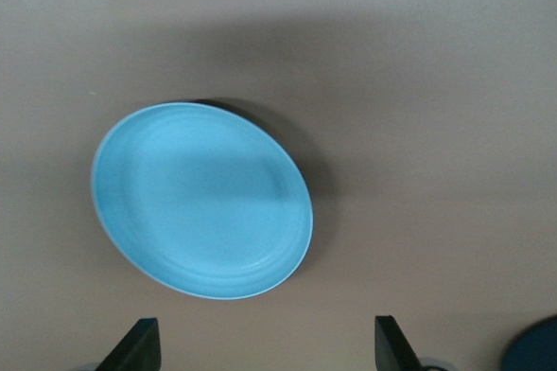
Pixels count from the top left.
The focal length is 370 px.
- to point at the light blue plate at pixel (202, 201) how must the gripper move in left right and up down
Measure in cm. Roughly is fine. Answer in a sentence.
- Slide 7 cm to the left and 3 cm up.
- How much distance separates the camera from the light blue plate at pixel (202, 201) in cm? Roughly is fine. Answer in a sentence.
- I'd say 34 cm.
